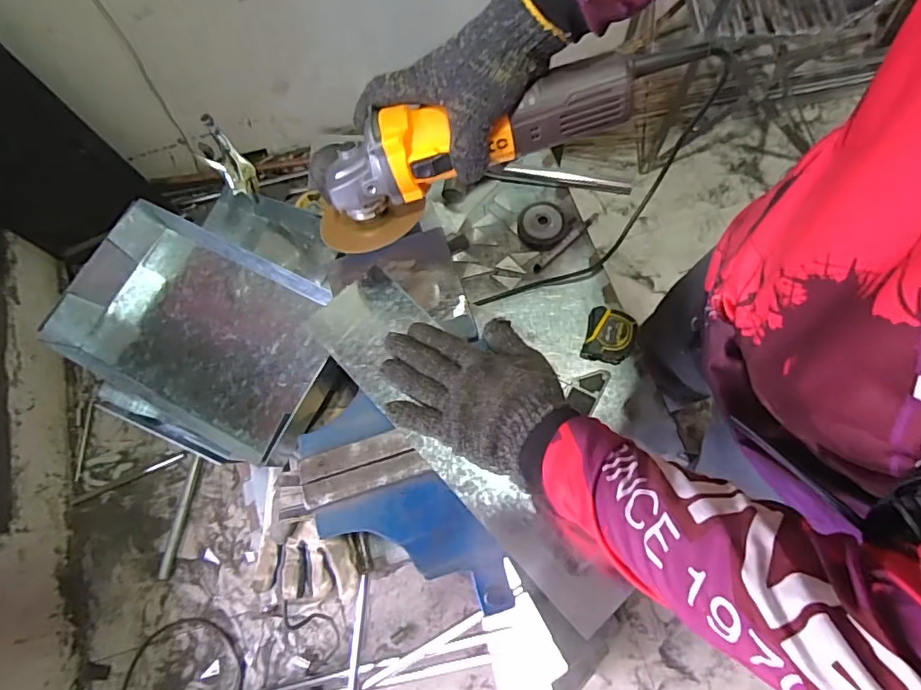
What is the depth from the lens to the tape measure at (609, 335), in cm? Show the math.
Opposite edges: (616, 309), (604, 363)
Real span parallel to the image plane ≈ 8.0 cm
Span in the image = √((616 - 604)² + (363 - 309)²) = 55 px
Focal length ≈ 530 px
Depth = focal length · real span / span in the image = 530 · 8.0 / 55 = 77.1 cm
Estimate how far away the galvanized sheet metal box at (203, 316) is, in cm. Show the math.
Opposite edges: (85, 262), (318, 406)
Real span parallel to the image plane ≈ 38.6 cm
Span in the image = √((318 - 85)² + (406 - 262)²) = 274 px
Depth = focal length · real span / span in the image = 530 · 38.6 / 274 = 74.7 cm
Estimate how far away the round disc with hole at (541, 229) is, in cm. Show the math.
Opposite edges: (516, 225), (566, 225)
Real span parallel to the image plane ≈ 8.0 cm
Span in the image = 566 - 516 = 50 px
Depth = focal length · real span / span in the image = 530 · 8.0 / 50 = 84.8 cm
